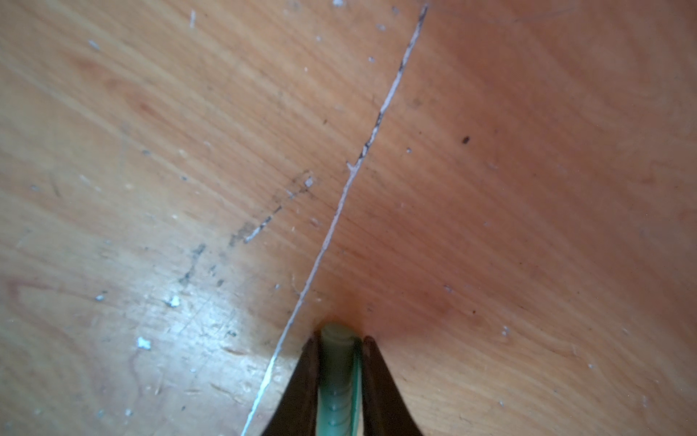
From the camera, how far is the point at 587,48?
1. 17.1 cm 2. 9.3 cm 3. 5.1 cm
2
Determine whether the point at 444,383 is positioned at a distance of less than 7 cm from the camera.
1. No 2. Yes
1
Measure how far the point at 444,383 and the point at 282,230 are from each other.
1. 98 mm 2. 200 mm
1
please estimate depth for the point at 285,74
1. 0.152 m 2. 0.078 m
2
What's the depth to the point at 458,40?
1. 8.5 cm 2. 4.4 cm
1
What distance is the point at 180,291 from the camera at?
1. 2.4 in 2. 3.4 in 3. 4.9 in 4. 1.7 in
2
